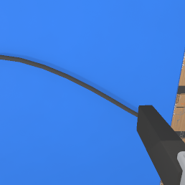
Query: Tell me if the point at (93, 177) is beyond 9.2 inches from the camera.
Result: Yes
Query: distance camera the point at (91, 99)
Measure in inches.
Result: 9.8 inches
Query: What's nearer the camera in this picture, the point at (182, 130) or the point at (170, 76)?
Result: The point at (170, 76)
Query: What distance is there between the point at (57, 120) and the point at (93, 177)? Measure in inches.
Result: 3.7 inches
Query: How far is the point at (91, 99) located from the point at (170, 76)? Measure in inches.
Result: 3.4 inches
Query: Please tell me the depth of the point at (57, 120) as seen from the camera. Measure in inches.
Result: 10.1 inches
Query: Measure how far the point at (9, 27) and the point at (182, 130) are from each other. Measure in inches.
Result: 46.0 inches
